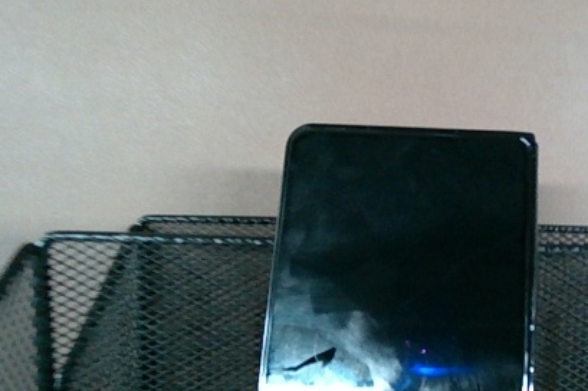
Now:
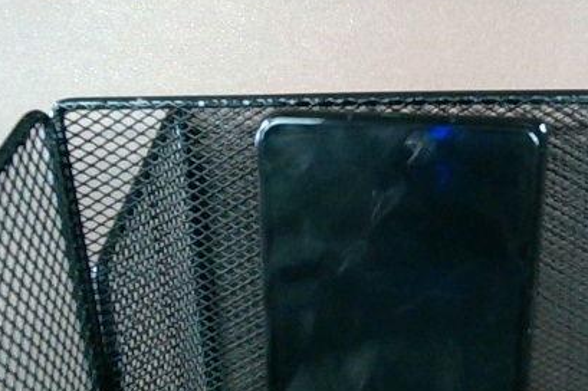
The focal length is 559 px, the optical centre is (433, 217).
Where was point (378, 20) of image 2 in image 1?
hidden
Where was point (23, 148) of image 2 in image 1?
[16, 275]
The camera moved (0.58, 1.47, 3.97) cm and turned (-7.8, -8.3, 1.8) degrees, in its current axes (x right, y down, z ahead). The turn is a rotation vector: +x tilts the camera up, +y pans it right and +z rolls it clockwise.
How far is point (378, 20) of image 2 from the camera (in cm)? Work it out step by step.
Same point in image 1: hidden, so can't triangulate
Depth by eye ≈ 20.6 cm
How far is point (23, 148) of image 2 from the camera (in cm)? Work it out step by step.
Same point in image 1: (16, 275)
Lens distortion: small
With the camera's turn undone = (16, 275) rotated by (7.8, 8.3, -1.8) degrees = (133, 207)
Disparity in x = 133 - 23 = 110 px
Pixels from centre = 133 - 433 = -300 px
Depth = (focal length · move right - pixels from centre · move ahead) / disparity = (559 · 0.58 - (-300) · 3.97) / 110 = (324.22 - (-1191)) / 110 = 1515.22 / 110 = 13.8 cm
